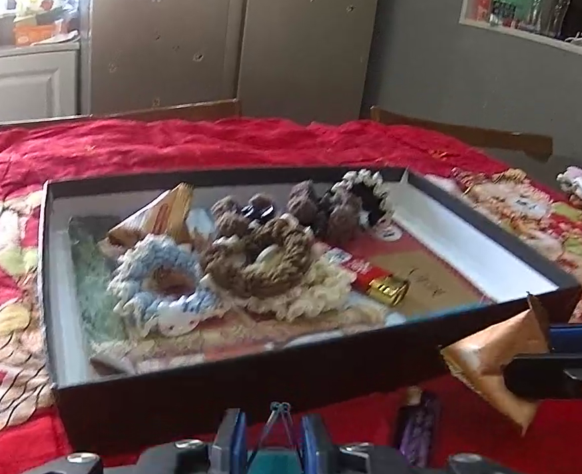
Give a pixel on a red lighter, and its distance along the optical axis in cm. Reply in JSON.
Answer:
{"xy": [377, 283], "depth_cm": 30.9}

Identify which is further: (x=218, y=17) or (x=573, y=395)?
(x=218, y=17)

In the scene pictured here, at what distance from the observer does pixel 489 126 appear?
4.302ft

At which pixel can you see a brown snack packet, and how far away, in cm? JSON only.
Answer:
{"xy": [494, 360], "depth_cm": 20.1}

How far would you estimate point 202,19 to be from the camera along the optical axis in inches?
53.07

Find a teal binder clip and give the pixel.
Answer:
[276,470]

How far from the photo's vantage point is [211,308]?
0.842 feet

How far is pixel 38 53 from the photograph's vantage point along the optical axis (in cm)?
147.3

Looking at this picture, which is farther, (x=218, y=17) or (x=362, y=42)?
(x=362, y=42)

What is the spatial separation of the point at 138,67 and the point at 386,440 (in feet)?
4.431

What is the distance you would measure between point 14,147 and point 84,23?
1.108m

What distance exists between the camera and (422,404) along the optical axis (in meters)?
0.223

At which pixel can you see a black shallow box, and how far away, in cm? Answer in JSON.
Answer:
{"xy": [66, 307], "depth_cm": 25.4}

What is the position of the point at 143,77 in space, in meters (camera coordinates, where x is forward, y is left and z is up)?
(1.349, 0.420, 0.474)

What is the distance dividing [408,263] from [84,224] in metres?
0.239

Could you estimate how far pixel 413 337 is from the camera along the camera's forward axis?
22.9 centimetres

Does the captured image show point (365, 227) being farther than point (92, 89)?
No

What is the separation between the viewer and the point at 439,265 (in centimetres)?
36.3

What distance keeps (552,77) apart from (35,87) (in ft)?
5.238

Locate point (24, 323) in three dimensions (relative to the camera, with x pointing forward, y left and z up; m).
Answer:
(0.248, 0.150, -0.045)

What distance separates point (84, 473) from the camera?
0.082 m

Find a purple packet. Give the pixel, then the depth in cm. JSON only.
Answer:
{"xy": [417, 430], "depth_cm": 20.7}
